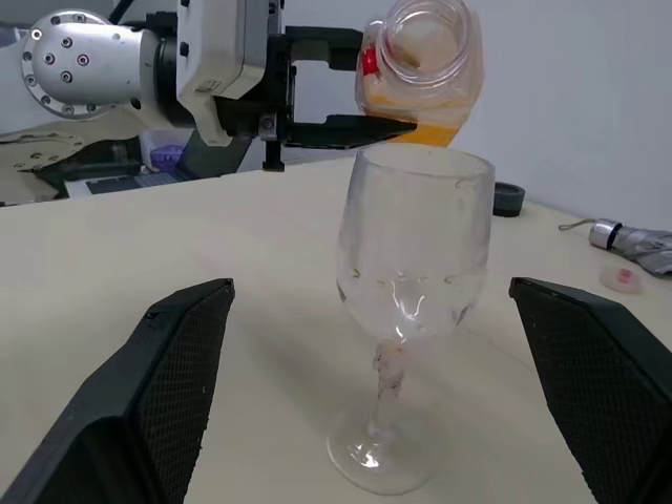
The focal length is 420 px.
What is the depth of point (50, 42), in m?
0.218
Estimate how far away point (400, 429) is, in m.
0.260
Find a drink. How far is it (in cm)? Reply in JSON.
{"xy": [420, 114], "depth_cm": 21.5}
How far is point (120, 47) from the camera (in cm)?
21.9
